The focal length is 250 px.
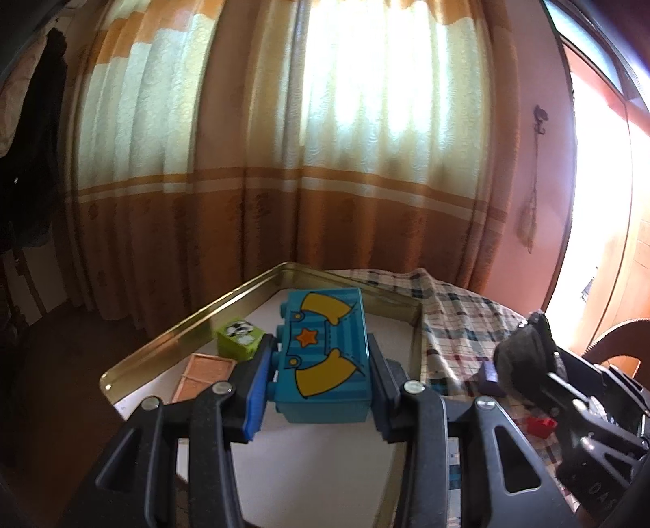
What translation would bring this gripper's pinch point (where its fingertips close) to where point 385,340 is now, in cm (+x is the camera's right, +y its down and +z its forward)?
(8.0, 3.8, 14.7)

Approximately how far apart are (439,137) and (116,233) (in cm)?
127.2

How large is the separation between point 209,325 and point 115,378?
0.111 metres

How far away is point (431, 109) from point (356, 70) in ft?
0.790

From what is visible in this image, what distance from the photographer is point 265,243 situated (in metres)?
0.750

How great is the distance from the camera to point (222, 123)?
0.549m

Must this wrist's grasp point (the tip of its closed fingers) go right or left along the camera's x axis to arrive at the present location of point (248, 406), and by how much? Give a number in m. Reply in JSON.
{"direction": "left", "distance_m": 0.022}

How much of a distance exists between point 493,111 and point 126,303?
66.11 inches

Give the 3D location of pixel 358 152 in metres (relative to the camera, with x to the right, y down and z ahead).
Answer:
(0.112, -0.344, 0.612)

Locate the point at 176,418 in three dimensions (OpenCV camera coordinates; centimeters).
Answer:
(-4.7, 4.7, 6.4)

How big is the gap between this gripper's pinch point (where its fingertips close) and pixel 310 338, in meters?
0.025

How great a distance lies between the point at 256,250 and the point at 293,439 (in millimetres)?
662

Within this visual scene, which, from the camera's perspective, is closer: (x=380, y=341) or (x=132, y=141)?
(x=380, y=341)

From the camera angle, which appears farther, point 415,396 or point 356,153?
point 356,153

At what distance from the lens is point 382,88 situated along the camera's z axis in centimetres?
52.4

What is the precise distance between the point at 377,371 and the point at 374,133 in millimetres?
648

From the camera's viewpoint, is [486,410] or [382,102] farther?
[382,102]

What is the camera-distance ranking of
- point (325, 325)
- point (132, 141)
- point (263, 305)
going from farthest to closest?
1. point (132, 141)
2. point (263, 305)
3. point (325, 325)

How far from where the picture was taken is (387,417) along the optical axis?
69mm

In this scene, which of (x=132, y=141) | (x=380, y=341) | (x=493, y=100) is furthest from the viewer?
(x=132, y=141)

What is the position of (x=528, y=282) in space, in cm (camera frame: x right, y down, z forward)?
(87.1, 1.8, 75.3)

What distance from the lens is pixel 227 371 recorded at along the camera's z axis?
0.185 m

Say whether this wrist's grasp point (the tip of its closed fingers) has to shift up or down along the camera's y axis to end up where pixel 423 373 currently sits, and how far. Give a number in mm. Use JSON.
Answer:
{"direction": "down", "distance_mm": 40}

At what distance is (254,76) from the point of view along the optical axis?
0.537 m

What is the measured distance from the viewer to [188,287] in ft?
2.769

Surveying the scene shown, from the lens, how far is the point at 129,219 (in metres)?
0.761

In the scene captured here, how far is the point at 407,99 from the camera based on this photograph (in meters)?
0.542
